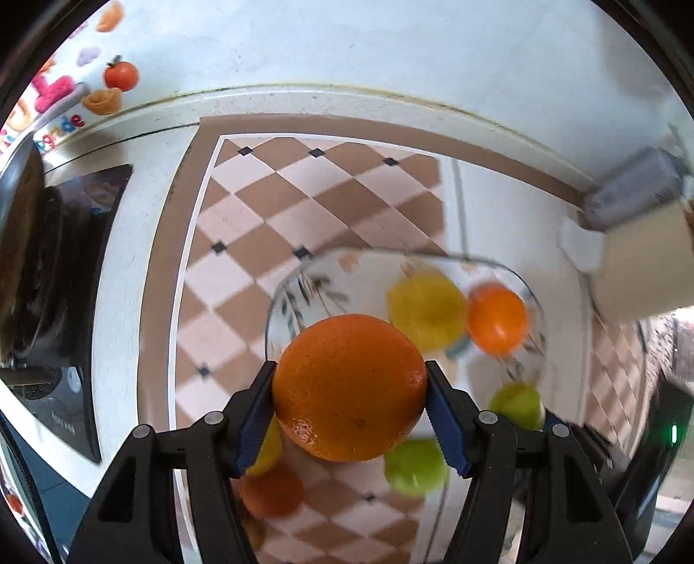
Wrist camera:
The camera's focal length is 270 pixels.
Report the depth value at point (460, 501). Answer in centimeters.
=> 21.9 cm or so.
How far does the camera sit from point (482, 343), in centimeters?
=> Roughly 21.1 cm.
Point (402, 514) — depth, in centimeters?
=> Point (402, 514) sits about 21.2 cm away.
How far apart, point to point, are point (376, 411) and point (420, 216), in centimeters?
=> 22.5 cm
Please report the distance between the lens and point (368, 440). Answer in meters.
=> Somewhere near 0.090 m.
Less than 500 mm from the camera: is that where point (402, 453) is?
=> yes
